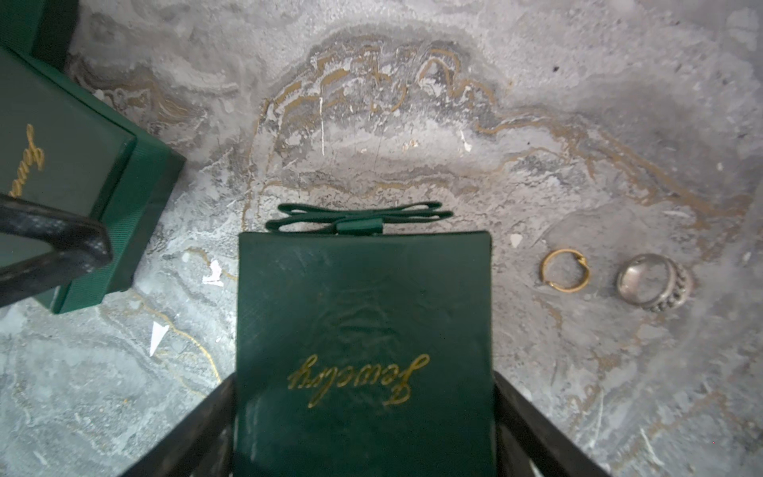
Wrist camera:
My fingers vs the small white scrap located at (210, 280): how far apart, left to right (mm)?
87 mm left
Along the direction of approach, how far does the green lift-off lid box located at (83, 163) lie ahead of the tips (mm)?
53 mm
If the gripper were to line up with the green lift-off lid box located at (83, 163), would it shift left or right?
left
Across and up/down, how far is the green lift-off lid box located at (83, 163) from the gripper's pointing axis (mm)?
124 mm left, 62 mm up
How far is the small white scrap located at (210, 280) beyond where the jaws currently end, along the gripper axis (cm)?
5.9 cm
